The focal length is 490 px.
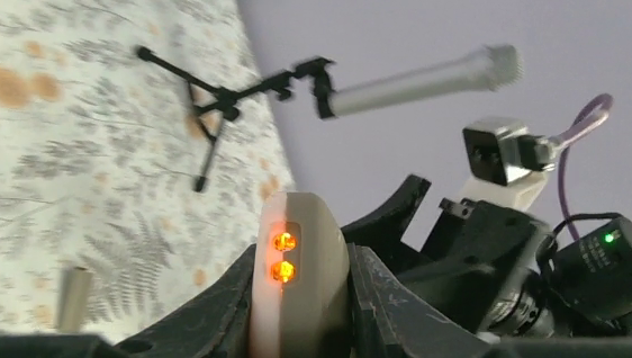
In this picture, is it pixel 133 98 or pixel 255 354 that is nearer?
pixel 255 354

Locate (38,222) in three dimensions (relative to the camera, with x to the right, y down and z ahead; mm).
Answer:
(-245, 38, 426)

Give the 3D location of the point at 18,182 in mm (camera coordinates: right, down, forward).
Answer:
(-259, 4, 420)

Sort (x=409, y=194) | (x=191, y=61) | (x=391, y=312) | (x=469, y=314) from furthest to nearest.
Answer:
1. (x=191, y=61)
2. (x=409, y=194)
3. (x=469, y=314)
4. (x=391, y=312)

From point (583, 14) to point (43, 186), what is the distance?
750 mm

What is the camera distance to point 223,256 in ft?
2.136

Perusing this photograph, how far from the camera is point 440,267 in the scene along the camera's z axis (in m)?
0.267

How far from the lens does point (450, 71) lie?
21.00 inches

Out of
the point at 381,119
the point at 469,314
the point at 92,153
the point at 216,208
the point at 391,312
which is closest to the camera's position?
the point at 391,312

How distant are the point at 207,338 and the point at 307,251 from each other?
0.035 metres

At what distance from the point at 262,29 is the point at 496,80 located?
0.516m

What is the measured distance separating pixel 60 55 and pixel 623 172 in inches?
30.75

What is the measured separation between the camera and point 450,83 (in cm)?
53.6

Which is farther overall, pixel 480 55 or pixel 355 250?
pixel 480 55

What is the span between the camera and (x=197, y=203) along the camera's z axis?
0.632 meters

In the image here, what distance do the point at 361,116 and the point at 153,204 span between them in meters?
0.430

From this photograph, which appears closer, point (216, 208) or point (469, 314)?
point (469, 314)

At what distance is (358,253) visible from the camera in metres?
0.131

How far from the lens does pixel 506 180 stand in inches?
12.62

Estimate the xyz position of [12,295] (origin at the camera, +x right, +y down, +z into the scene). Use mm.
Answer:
(-246, 94, 388)

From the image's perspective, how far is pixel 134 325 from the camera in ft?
1.596

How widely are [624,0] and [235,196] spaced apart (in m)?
0.635

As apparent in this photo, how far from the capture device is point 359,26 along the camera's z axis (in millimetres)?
843
